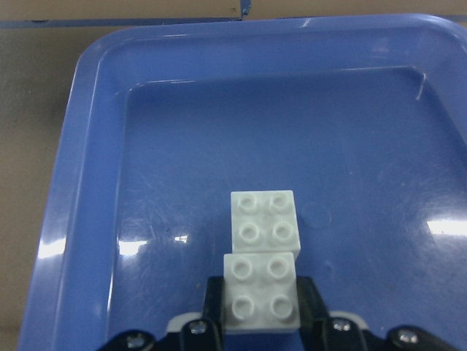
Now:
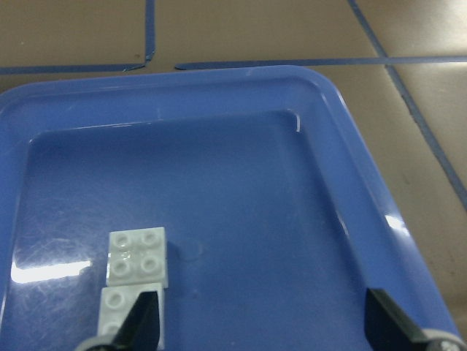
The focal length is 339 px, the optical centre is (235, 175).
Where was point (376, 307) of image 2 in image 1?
on the gripper
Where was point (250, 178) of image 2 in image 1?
[377, 141]
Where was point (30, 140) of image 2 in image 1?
[129, 90]
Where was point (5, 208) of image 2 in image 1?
[109, 158]
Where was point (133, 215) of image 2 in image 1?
[247, 174]
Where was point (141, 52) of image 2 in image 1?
[236, 5]
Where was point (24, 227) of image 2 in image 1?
[129, 180]
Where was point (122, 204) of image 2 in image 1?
[234, 161]
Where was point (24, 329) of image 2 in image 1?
[136, 291]
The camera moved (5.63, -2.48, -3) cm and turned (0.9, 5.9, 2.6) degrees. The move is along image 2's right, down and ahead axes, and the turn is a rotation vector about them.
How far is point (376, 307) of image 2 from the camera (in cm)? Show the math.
Match in image 1: it moves with the camera, so can't triangulate
Estimated depth ~ 13.3 cm
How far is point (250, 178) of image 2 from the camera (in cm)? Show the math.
Match in image 1: (377, 141)
Lens distortion: small
With the camera's turn undone = (377, 141) rotated by (-0.9, -5.9, -2.6) degrees = (336, 142)
Parallax in x = 336 - 250 = 86 px
Pixels from centre = 336 - 235 = 101 px
Depth = (focal length * move right - pixels from centre * move ahead) / parallax = (339 * 5.63 - 101 * (-3)) / 86 = (1908.57 - (-303)) / 86 = 2211.57 / 86 = 25.7 cm
